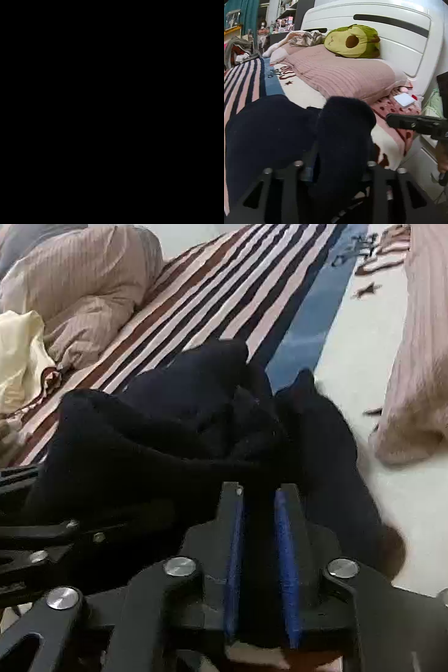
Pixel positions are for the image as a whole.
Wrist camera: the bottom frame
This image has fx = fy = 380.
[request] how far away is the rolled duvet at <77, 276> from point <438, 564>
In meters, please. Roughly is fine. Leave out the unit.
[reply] 0.97
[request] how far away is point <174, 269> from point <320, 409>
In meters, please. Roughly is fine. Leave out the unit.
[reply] 1.13
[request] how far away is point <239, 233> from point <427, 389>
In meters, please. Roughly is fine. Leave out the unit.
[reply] 1.24
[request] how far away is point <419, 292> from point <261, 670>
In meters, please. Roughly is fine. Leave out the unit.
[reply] 0.27
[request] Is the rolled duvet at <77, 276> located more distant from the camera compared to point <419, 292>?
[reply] yes
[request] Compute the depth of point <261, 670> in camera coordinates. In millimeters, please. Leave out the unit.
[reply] 185
